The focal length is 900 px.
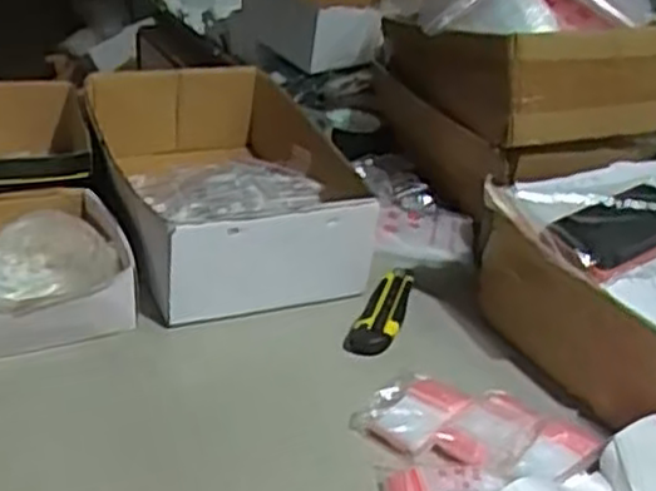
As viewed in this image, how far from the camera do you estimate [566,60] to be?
890mm

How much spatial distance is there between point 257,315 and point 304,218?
4.28 inches

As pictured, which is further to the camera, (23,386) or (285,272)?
(285,272)

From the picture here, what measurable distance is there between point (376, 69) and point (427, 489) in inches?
23.01

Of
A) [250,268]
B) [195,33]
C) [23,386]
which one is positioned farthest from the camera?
[195,33]

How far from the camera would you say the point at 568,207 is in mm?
810

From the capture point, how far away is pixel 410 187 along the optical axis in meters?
1.044

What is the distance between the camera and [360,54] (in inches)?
48.07

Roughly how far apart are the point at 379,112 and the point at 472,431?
0.489m

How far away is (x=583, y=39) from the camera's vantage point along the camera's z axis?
0.888 metres

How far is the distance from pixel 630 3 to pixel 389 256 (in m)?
0.402

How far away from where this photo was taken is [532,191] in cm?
81.5

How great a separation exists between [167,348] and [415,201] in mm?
367

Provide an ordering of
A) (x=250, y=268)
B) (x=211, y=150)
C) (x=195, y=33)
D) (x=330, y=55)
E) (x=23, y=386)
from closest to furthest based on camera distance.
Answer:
(x=23, y=386) < (x=250, y=268) < (x=211, y=150) < (x=330, y=55) < (x=195, y=33)

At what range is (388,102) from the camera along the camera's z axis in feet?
3.478

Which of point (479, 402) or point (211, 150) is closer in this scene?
point (479, 402)

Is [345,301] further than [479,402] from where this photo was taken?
Yes

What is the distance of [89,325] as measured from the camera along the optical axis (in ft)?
2.499

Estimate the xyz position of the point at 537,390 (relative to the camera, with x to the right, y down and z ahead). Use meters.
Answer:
(0.181, 0.126, 0.775)

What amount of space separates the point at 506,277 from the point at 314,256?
17.7cm

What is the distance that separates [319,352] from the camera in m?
0.801

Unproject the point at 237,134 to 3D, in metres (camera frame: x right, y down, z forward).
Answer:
(-0.103, -0.127, 1.035)

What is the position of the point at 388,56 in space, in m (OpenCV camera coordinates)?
(0.076, -0.237, 1.128)
